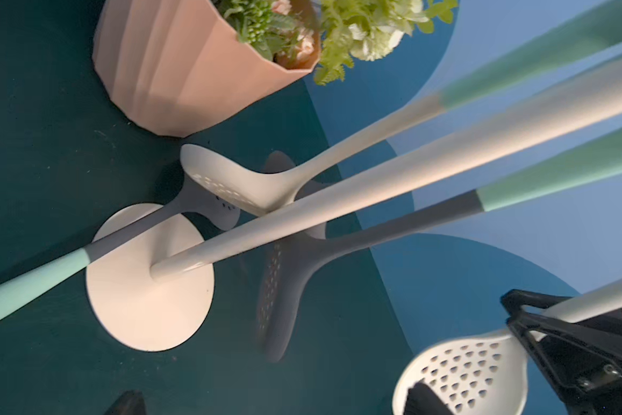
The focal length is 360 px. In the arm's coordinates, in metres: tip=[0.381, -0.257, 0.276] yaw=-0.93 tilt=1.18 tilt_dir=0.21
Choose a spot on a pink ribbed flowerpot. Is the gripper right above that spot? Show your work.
Pink ribbed flowerpot: at (180, 74)
Where the gripper would land: (7, 406)
Offset right in the image ≈ 0.029 m
Offset up in the image ≈ 0.240 m
Image right, in the arm's axes = (cos(yaw), sin(yaw)) = (cos(-0.93), sin(-0.93)) = (0.598, -0.802)
Image up, in the arm's axes = (-sin(yaw), cos(yaw)) = (0.802, 0.598)
Move = offset right * image right + offset up * image up = 0.029 * (0.598, -0.802) + 0.240 * (0.802, 0.598) = (0.210, 0.120) m
Target = tip + move = (0.381, -0.257) + (0.210, 0.120) = (0.591, -0.137) m
Distance to move = sqrt(0.210^2 + 0.120^2) = 0.242 m
Lined up (within 0.02 m)? 0.242 >= 0.02, so no
